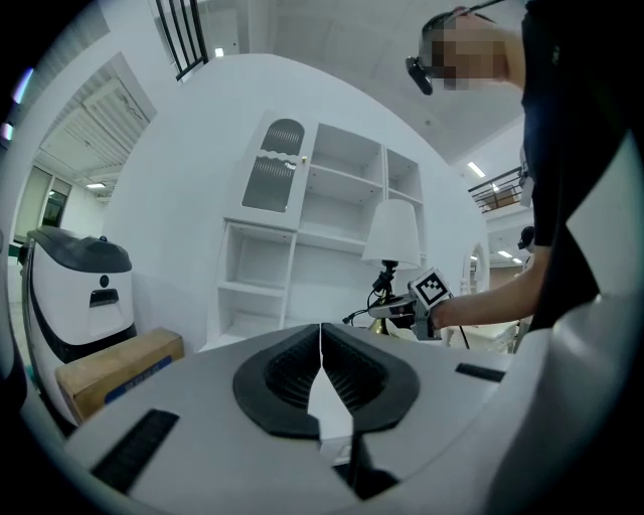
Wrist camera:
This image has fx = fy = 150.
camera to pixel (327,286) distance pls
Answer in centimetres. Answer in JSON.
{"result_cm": 88.2}

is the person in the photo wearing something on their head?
yes, they have a dark device strapped to their head.

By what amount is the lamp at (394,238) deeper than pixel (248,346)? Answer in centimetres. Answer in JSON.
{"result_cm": 26.0}

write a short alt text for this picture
a fisheye view from a gripper shows a person in a dark top reaching out beside a lamp, with white shelves behind.

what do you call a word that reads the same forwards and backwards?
it's called a palindrome, like "level".

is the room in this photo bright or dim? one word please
bright

